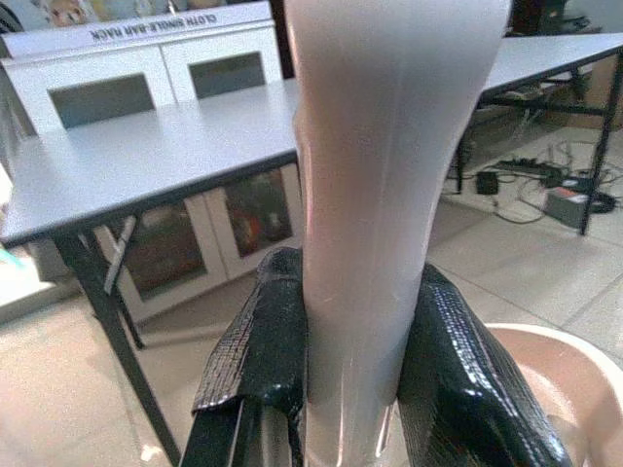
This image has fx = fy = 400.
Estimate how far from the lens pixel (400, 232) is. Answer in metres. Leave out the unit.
0.060
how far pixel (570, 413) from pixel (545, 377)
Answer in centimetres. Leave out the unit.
4.7
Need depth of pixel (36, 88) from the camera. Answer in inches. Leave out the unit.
34.3
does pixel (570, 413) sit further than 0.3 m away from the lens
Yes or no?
yes
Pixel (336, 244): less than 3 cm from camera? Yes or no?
no
